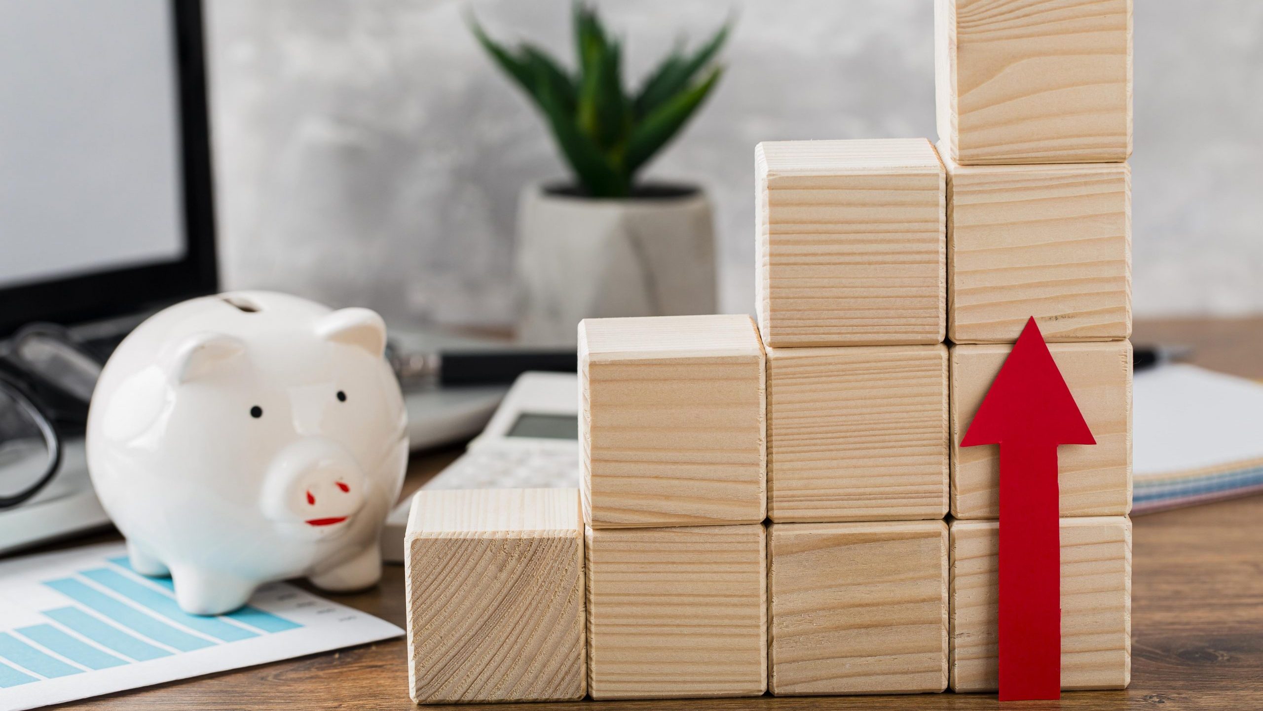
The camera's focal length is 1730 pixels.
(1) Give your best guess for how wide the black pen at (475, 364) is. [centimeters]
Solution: 1.2 cm
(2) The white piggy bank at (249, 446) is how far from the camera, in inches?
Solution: 17.7 in
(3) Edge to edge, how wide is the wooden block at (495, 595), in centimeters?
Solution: 5.1 cm
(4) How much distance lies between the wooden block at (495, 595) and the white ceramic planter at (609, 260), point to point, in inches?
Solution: 12.1 in
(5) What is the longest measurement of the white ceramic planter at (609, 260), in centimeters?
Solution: 8.3 cm
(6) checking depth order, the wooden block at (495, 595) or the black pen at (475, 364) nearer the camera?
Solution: the wooden block
